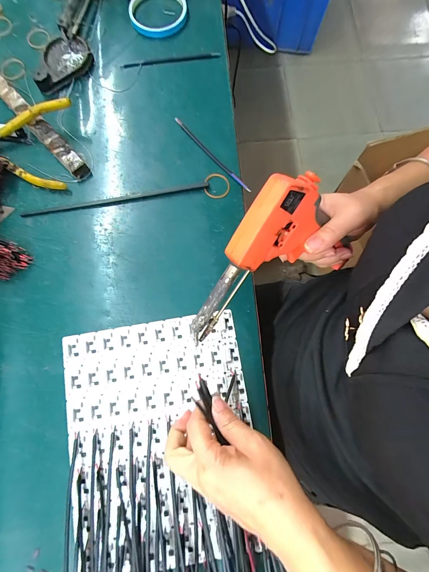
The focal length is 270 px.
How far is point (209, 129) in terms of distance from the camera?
357 mm

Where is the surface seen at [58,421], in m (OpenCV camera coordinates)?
(-0.170, 0.148, 0.294)

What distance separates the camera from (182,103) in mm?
366

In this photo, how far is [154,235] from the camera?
1.103ft

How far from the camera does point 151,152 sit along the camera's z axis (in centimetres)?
35.4

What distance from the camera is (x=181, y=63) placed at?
14.73 inches

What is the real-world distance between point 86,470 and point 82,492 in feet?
0.067

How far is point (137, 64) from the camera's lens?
37.3cm

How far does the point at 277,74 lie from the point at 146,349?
1515 mm

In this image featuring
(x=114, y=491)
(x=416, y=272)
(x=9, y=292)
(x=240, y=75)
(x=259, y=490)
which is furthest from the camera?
(x=240, y=75)

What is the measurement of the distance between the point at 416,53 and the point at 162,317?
188.7 cm

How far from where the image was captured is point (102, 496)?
0.914 feet

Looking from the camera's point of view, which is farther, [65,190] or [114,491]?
[65,190]

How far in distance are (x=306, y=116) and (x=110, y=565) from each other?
148.5 cm

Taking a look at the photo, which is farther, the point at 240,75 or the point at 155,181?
the point at 240,75

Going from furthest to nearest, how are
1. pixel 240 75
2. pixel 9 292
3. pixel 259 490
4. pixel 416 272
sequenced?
pixel 240 75 > pixel 9 292 > pixel 259 490 > pixel 416 272

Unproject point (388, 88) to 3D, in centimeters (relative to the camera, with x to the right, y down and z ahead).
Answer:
(81.7, -93.0, 126.4)

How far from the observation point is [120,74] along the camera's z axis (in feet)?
1.217

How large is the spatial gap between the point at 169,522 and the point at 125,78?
21.36 inches

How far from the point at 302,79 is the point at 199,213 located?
1260 mm

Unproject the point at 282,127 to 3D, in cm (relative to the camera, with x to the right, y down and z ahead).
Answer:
(30.3, -71.1, 120.2)

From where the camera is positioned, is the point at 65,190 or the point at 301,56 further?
the point at 301,56

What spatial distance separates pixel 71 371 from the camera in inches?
11.88
